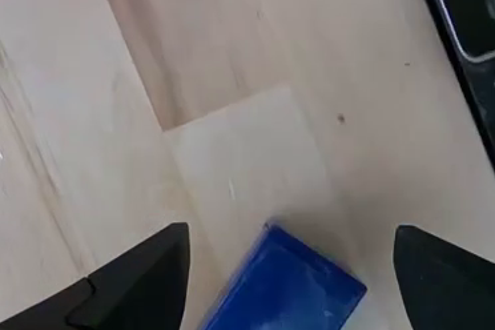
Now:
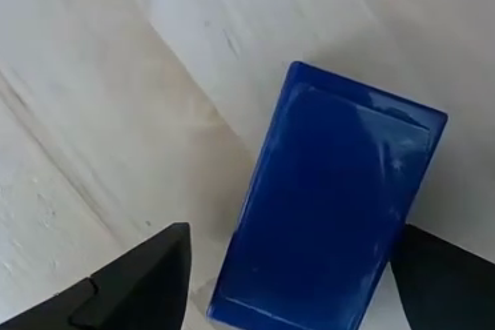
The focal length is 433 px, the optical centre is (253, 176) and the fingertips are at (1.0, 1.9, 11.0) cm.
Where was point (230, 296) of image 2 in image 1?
out of view
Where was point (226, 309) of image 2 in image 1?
out of view
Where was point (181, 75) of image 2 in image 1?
[185, 198]
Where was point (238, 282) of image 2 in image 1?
out of view
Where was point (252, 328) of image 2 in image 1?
out of view
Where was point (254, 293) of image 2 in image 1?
out of view
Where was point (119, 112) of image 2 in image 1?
[128, 214]
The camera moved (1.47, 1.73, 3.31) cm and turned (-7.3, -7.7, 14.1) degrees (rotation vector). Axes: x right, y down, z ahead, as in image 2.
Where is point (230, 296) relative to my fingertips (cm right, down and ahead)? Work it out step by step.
In image 1: out of view, so can't triangulate
Estimated depth ≈ 9.5 cm
Right of the camera = (x - centre x) * depth / focal length = (230 - 253) * 9.5 / 433 = -0.5 cm
Down from the camera = (y - centre y) * depth / focal length = (296 - 176) * 9.5 / 433 = 2.6 cm
Offset = (right, down, depth) - fingertips = (-0.5, 2.6, 9.5) - (1.0, 1.9, 11.0) = (-1.5, 0.7, -1.5) cm
Between the fingers? yes
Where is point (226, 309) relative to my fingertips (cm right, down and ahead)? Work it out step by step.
In image 1: out of view, so can't triangulate
Estimated depth ≈ 9.5 cm
Right of the camera = (x - centre x) * depth / focal length = (226 - 253) * 9.5 / 433 = -0.6 cm
Down from the camera = (y - centre y) * depth / focal length = (309 - 176) * 9.5 / 433 = 2.9 cm
Offset = (right, down, depth) - fingertips = (-0.6, 2.9, 9.5) - (1.0, 1.9, 11.0) = (-1.6, 1.0, -1.5) cm
Between the fingers? yes
